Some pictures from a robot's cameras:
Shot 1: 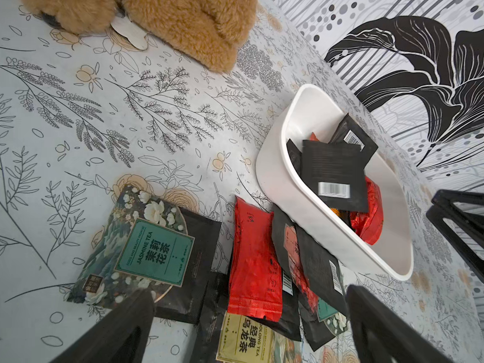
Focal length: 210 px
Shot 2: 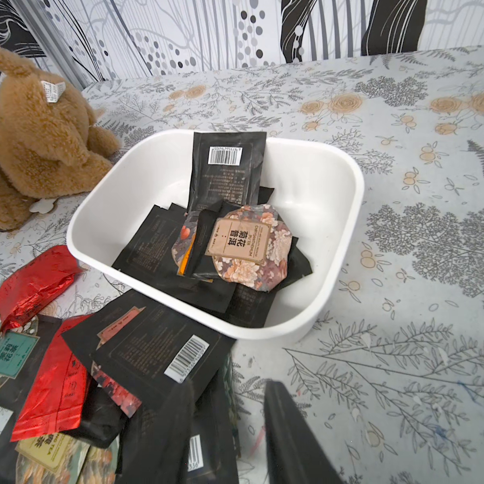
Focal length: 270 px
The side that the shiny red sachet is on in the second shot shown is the left.
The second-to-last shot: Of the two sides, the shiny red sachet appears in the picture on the right.
